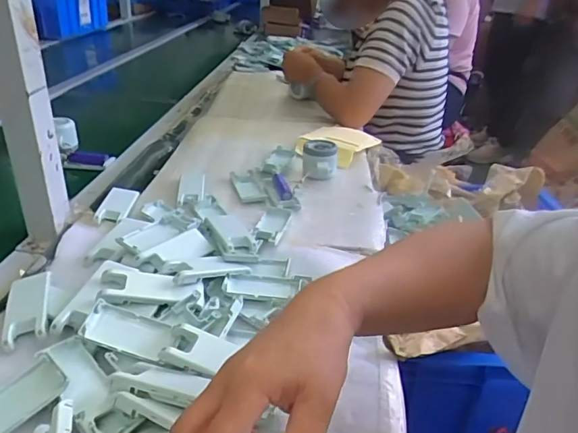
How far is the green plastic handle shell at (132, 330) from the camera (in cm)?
44.2
